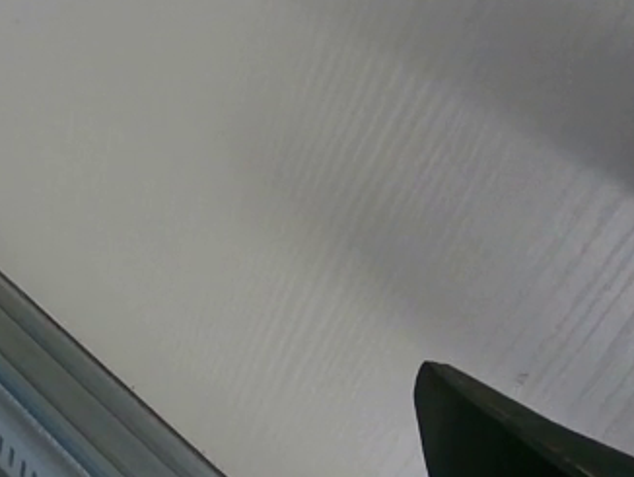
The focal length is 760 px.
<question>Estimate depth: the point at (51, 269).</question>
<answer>34.6cm</answer>
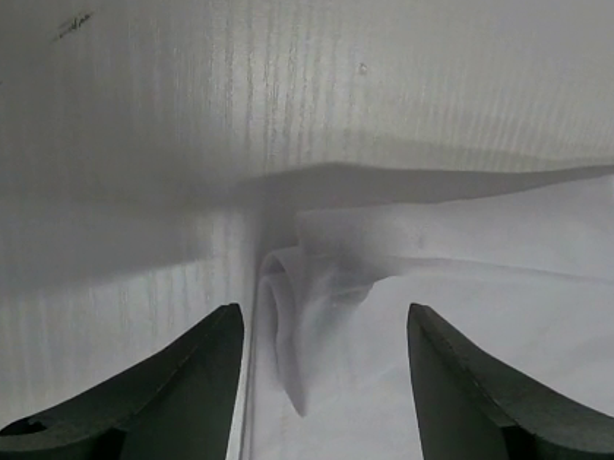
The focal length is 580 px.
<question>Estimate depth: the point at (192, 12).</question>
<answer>13.7cm</answer>
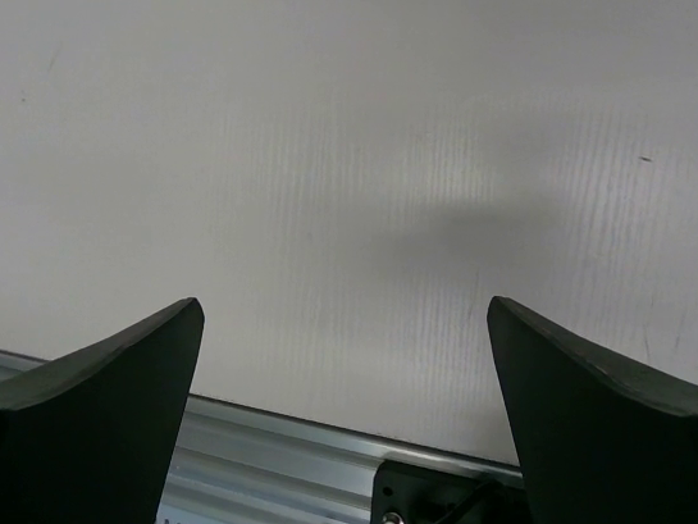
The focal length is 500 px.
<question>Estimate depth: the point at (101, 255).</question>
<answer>36.1cm</answer>
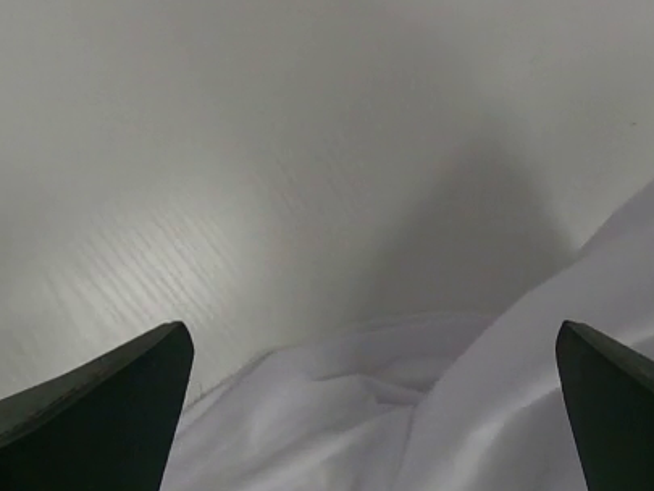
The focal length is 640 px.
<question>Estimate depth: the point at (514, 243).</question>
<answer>39.0cm</answer>
